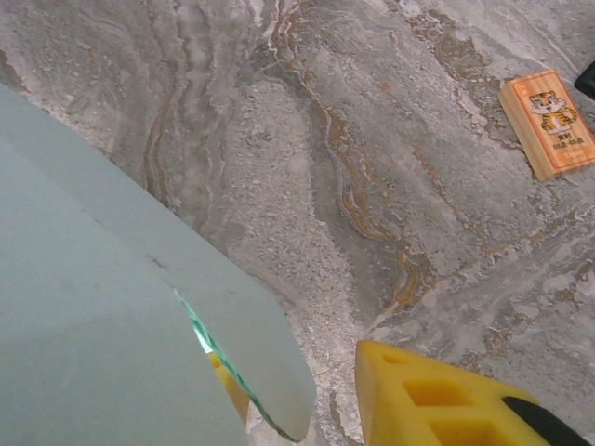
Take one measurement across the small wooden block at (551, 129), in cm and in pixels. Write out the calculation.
Actual size ≈ 5.9 cm
Endpoints: (526, 77), (571, 170)
Size in the image = √((571 - 526)² + (170 - 77)²) = 103 px
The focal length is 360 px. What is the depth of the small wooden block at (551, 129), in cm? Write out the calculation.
Depth = focal length × actual size / size in the image = 360 × 5.9 / 103 = 20.6 cm
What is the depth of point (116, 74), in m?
0.245
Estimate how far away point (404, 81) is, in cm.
22.8
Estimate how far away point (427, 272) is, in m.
0.195
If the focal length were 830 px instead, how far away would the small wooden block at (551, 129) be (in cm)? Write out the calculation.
Depth = focal length × actual size / size in the image = 830 × 5.9 / 103 = 47.5 cm
